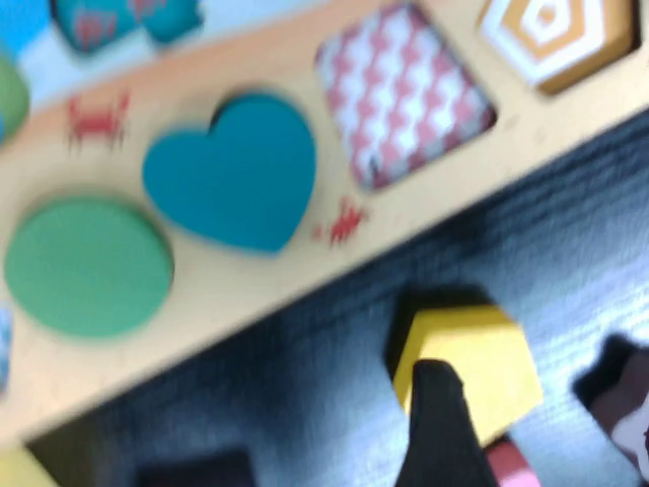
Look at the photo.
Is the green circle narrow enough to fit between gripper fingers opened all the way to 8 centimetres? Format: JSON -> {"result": true}
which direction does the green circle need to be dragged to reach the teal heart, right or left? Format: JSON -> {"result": "right"}
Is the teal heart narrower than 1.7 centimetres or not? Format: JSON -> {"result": false}
